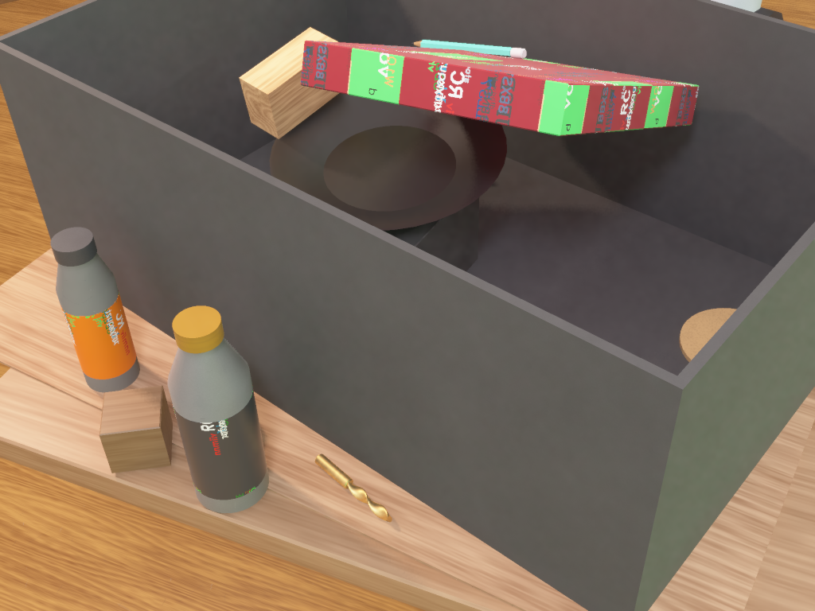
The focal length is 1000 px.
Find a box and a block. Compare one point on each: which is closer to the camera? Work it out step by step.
Box: pixel (499, 87), depth ~ 65.0 cm
Block: pixel (282, 88), depth ~ 82.9 cm
Compare the depths: 65.0 < 82.9
Closer to the camera: box
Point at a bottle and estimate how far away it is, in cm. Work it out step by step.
Location: (94, 312)
Edges: (64, 318), (120, 300)
Size in the image = sqrt((120 - 64)**2 + (318 - 300)**2) = 59 px
Actual size ~ 4.3 cm
Depth = focal length * actual size / size in the image = 1000 * 4.3 / 59 = 72.9 cm
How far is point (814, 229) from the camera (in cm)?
57.2
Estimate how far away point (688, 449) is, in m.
0.541
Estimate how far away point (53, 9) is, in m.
2.949
